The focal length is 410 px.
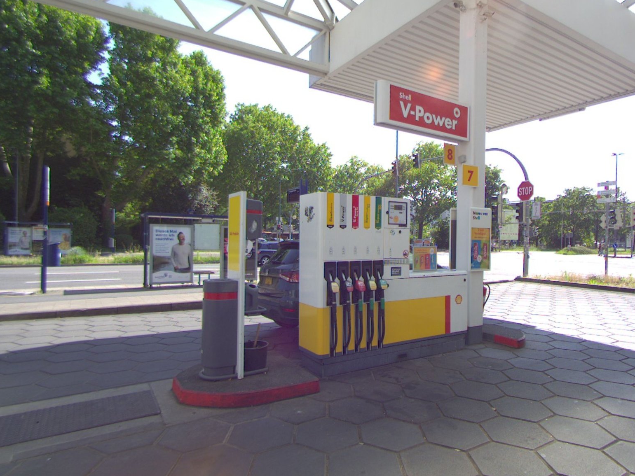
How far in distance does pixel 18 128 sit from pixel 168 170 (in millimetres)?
12471

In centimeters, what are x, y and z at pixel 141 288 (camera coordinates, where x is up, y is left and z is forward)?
(-141, 507, 1226)

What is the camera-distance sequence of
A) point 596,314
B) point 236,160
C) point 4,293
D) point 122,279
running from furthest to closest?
point 236,160
point 122,279
point 4,293
point 596,314

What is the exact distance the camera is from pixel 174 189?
41.0 meters

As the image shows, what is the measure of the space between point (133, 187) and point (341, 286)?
3934 cm

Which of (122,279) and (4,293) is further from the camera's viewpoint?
(122,279)

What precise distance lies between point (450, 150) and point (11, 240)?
3307cm

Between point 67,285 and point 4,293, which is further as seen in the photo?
point 67,285

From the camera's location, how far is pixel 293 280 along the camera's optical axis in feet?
15.7

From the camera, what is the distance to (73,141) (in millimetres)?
36441

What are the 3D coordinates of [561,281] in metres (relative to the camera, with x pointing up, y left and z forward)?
(-1.40, -8.28, 13.13)

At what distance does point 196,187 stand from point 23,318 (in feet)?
116

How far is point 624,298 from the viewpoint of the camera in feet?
31.8

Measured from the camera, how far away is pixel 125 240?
3863cm

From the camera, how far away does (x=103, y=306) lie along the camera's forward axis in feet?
27.6

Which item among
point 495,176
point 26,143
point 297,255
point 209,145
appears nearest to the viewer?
point 297,255

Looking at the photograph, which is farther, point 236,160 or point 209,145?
point 236,160

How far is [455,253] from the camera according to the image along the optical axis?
5827mm

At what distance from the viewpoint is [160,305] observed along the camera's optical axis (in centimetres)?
894

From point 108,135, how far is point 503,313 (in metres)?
35.2

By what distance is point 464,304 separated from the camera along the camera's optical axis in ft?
18.7

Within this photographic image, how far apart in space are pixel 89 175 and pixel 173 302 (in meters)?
40.2

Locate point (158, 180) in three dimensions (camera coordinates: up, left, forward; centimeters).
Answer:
(530, 1526, 4082)
